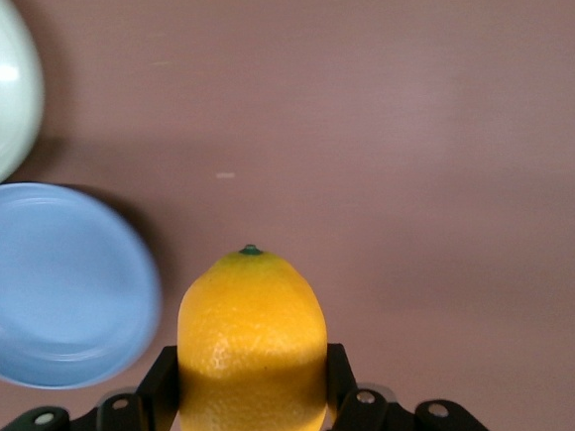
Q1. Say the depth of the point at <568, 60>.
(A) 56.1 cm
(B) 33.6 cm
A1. B

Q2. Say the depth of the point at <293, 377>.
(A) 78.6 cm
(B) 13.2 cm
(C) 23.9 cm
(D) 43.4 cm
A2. B

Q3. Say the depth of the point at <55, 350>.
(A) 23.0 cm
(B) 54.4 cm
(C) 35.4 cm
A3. C

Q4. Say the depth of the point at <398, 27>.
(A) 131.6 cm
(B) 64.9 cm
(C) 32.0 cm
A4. C

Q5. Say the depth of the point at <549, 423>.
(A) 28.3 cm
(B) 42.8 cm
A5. B

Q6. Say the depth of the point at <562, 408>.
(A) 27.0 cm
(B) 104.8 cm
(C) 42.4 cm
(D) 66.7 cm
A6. C

